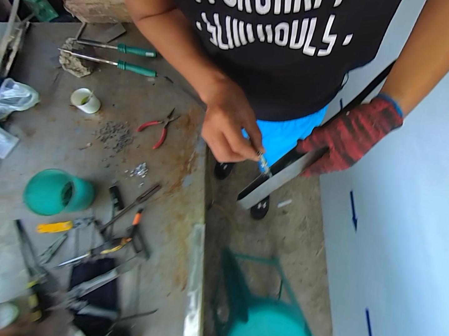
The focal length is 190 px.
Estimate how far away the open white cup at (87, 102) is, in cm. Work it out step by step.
Opposite edges: (73, 92), (99, 109)
Actual size across the line of sight ≈ 10.9 cm
Apparent size = √((99 - 73)² + (109 - 92)²) = 31 px
Distance = focal length × actual size / apparent size = 190 × 10.9 / 31 = 66.8 cm
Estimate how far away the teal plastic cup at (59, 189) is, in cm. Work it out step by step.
Opposite edges: (23, 199), (94, 187)
Actual size across the line of sight ≈ 20.4 cm
Apparent size = √((94 - 23)² + (199 - 187)²) = 72 px
Distance = focal length × actual size / apparent size = 190 × 20.4 / 72 = 53.8 cm
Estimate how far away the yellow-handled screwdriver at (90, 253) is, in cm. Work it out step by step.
Opposite edges: (59, 266), (126, 237)
Actual size across the line of sight ≈ 20.7 cm
Apparent size = √((126 - 59)² + (266 - 237)²) = 73 px
Distance = focal length × actual size / apparent size = 190 × 20.7 / 73 = 53.9 cm
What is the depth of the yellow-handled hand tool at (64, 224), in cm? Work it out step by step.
Opposite edges: (36, 229), (92, 222)
Actual size across the line of sight ≈ 17.0 cm
Apparent size = √((92 - 36)² + (229 - 222)²) = 56 px
Distance = focal length × actual size / apparent size = 190 × 17.0 / 56 = 57.7 cm
